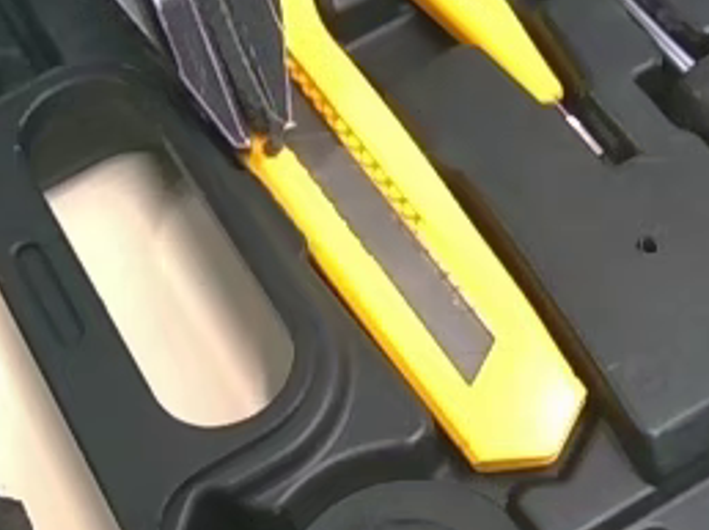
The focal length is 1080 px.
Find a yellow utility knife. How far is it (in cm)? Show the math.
Pixel: (397, 245)
Edge pixels: (319, 266), (445, 182)
Apparent size = sqrt((445 - 319)^2 + (266 - 182)^2) = 151 px
Actual size: about 2.7 cm
Distance from the camera = focal length * actual size / apparent size = 1080 * 2.7 / 151 = 19.3 cm
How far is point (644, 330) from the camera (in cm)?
18.0
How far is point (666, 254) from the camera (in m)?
0.18
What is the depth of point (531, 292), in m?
0.19
